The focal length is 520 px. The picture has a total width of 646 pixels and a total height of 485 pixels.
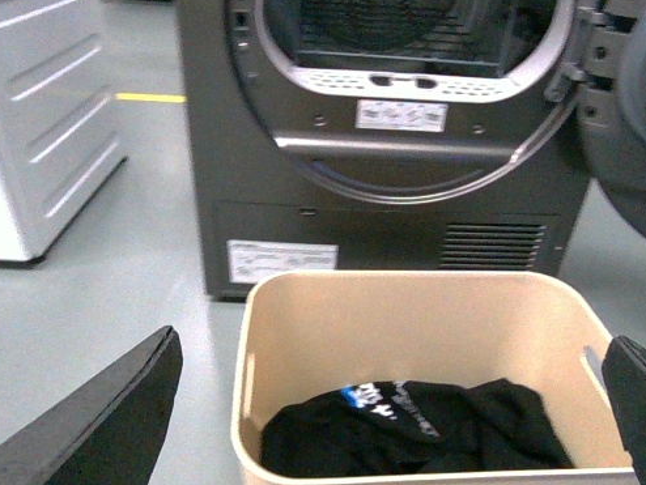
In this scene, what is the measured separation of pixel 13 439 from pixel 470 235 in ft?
2.67

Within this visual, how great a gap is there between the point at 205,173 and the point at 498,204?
452mm

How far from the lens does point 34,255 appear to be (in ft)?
3.27

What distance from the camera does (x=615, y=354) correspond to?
9.4 centimetres

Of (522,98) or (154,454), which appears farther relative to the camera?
(522,98)

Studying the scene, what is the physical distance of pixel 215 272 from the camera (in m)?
0.89

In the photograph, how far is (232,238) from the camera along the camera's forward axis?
2.807 feet

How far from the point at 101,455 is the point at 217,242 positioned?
80.0 centimetres

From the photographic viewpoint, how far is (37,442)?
2.69 inches

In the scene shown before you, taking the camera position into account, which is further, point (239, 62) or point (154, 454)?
point (239, 62)

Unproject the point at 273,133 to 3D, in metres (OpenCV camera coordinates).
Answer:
(-0.071, -0.157, 0.764)

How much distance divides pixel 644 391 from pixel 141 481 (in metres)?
0.09

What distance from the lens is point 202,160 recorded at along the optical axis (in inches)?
30.88

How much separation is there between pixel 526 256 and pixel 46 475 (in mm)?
872

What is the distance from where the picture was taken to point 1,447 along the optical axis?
6.8 centimetres

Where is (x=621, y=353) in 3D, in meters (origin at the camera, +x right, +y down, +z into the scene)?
(0.054, 0.020, 0.092)

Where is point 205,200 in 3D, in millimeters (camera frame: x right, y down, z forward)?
(-182, -65, 823)

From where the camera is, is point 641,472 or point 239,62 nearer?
point 641,472

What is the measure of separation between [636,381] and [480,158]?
0.73m

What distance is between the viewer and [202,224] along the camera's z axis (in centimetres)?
84.2

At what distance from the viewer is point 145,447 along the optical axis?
0.291ft
